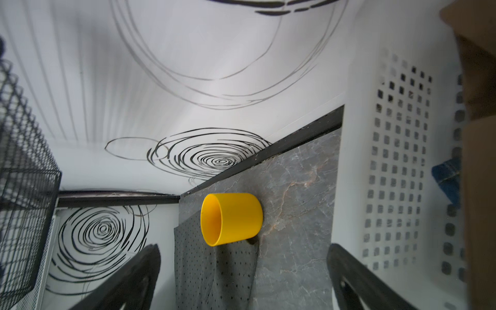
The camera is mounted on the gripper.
[request] With only the camera's flash as light, would the blue denim skirt seen at (447, 177) receive less flash light than the yellow mug seen at (230, 217)?
[reply] no
[request] In a mirrored copy of this image, which would be further left, the blue denim skirt seen at (447, 177) or the yellow mug seen at (230, 217)?
[reply] the blue denim skirt
[request] Asked which side of the blue denim skirt seen at (447, 177) the yellow mug seen at (230, 217) is on, which answer would be the truth, right or left?
[reply] left
[request] Which of the blue denim skirt seen at (447, 177) or the yellow mug seen at (230, 217) could the wrist camera touch with a longer straight move?
[reply] the yellow mug
